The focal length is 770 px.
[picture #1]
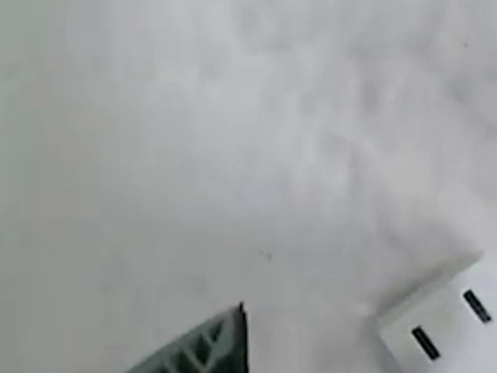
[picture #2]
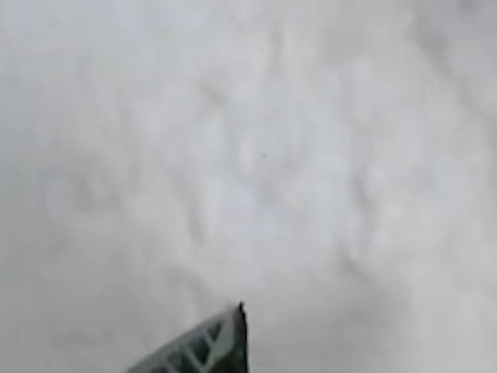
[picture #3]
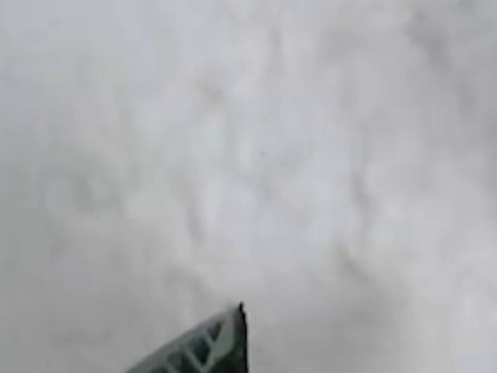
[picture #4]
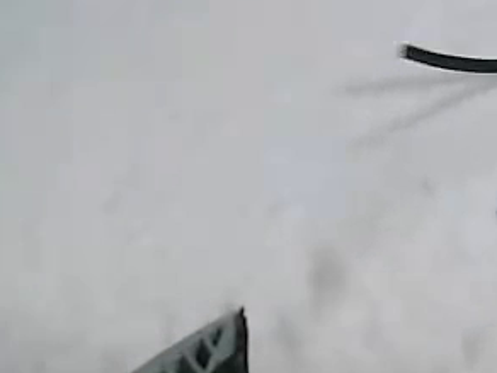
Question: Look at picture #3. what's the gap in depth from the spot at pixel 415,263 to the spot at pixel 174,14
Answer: About 1.6 inches.

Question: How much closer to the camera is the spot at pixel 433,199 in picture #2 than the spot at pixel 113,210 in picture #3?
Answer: 1.1 inches.

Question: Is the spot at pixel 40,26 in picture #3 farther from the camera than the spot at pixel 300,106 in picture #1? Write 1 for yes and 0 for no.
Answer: 1

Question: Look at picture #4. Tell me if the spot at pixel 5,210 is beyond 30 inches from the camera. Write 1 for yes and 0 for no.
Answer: 0

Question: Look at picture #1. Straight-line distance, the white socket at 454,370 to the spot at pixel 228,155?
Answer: About 2.8 inches.

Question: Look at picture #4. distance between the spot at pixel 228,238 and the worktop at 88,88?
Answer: About 4.0 inches.

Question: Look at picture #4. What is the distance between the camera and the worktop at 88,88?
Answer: About 13.0 inches.

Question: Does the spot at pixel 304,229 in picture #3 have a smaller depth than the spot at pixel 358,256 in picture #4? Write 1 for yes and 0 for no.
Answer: 1

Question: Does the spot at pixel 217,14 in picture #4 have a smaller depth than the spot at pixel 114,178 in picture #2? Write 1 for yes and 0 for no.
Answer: 0

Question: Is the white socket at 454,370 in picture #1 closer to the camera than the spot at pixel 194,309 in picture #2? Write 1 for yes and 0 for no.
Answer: 1

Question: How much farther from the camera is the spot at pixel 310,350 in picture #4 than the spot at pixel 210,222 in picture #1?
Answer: 2.6 inches.

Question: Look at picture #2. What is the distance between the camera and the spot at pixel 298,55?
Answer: About 7.8 inches.

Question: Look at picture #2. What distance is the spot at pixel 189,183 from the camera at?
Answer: About 7.8 inches.

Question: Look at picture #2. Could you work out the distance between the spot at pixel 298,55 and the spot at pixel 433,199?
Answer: About 2.1 inches.

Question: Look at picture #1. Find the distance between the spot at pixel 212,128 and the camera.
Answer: About 7.3 inches.

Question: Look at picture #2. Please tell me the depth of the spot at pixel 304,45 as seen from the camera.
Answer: About 7.8 inches.

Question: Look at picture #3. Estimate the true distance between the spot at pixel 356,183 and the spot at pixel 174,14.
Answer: About 2.9 inches.

